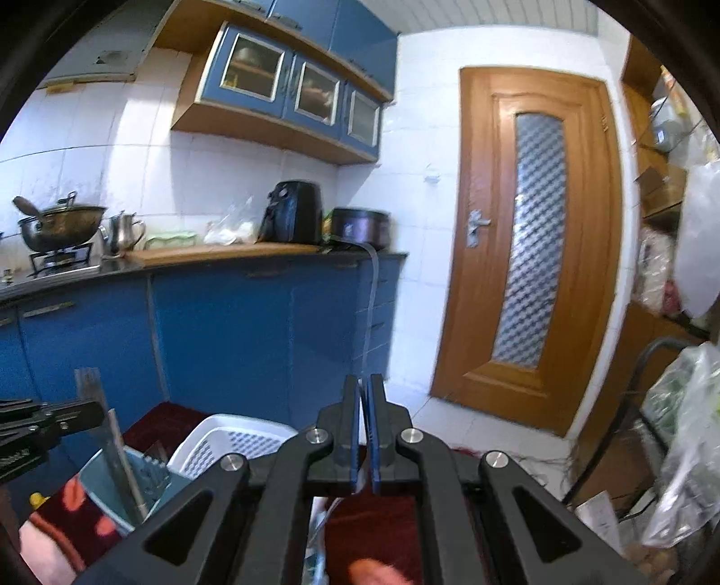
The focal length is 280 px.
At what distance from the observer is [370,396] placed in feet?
0.35

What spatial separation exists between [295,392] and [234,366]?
1.081ft

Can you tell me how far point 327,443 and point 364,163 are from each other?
1700 millimetres

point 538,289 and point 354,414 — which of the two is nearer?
point 354,414

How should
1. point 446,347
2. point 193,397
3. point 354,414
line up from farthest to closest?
point 446,347, point 193,397, point 354,414

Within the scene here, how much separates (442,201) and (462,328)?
0.67 metres

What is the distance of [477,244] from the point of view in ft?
4.02

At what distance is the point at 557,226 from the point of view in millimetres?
995

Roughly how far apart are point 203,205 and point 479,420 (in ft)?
5.63

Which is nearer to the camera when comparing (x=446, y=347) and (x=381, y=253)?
(x=381, y=253)

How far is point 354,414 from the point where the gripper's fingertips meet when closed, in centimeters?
3.6

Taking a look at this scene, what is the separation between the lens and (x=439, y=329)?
1.45 meters

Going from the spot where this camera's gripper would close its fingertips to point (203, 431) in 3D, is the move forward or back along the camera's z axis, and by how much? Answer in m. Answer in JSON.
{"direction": "forward", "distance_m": 0.138}

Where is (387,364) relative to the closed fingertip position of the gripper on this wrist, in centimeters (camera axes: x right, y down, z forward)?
(15.9, 27.7, 151.8)

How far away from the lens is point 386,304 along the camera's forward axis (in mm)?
1479

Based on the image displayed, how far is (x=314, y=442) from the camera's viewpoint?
0.07 metres

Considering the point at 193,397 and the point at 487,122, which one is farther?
the point at 487,122

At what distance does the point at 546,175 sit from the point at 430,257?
764 mm

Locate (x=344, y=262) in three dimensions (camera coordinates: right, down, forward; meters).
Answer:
(-0.066, -0.201, 1.103)

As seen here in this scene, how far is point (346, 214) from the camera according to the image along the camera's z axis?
131.8 centimetres

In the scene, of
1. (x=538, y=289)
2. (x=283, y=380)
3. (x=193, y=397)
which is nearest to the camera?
(x=193, y=397)

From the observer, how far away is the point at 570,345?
1.04 meters

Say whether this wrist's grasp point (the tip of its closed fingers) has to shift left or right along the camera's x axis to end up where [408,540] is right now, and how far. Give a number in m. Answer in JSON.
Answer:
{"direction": "right", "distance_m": 0.052}

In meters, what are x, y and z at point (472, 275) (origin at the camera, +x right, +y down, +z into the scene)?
(0.550, -0.181, 1.271)

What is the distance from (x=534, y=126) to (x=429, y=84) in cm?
65.8

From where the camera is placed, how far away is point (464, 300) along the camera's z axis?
1.32 metres

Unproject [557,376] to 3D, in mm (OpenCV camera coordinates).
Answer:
(978, 319, 1094)
